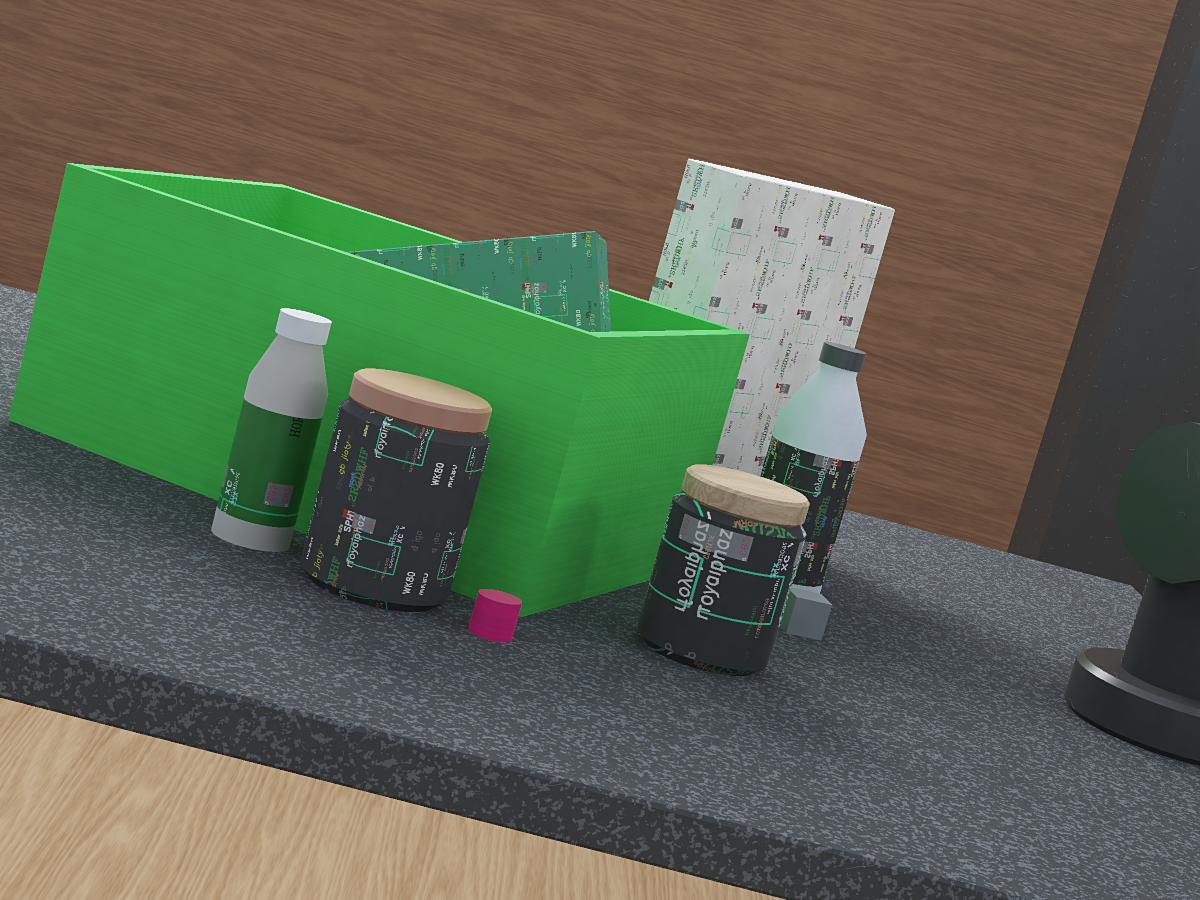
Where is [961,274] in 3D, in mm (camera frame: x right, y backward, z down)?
(684, -4283, -332)

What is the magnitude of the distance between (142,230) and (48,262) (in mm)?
74

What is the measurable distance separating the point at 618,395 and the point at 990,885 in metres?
0.406

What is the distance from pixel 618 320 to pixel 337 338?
0.262 m

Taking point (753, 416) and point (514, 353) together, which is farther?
point (753, 416)

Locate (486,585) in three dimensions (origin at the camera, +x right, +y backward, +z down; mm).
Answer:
(-67, -1327, 79)

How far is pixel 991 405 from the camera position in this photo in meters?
4.307

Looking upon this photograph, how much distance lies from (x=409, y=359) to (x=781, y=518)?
0.239 m

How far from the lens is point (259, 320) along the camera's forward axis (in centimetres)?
137.7

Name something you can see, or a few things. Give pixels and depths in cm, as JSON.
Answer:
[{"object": "cube", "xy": [806, 614], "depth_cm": 145.8}, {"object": "jar", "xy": [723, 571], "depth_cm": 129.5}]

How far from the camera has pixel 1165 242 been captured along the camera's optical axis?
102.92 inches

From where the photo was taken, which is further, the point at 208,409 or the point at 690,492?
the point at 208,409

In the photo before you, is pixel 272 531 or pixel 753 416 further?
pixel 753 416

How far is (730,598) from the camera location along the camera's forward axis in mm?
1298

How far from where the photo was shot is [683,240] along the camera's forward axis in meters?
1.583

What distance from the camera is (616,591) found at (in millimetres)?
1445

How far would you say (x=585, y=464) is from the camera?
1334mm

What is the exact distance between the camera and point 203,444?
1.398m
